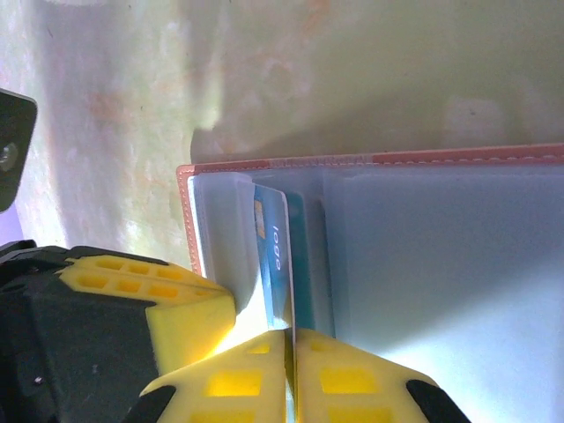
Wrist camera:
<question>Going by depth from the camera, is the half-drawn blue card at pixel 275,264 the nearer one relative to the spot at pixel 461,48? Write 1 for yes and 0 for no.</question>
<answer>0</answer>
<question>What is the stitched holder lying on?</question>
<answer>A mottled, pale surface.</answer>
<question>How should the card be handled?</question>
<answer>Grip it gently by its edge and slide it along the pocket without bending it.</answer>
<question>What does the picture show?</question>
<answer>A gripper with yellow fingers is at a blue card in the clear pocket of a holder with a reddish stitched border, on a mottled pale surface.</answer>
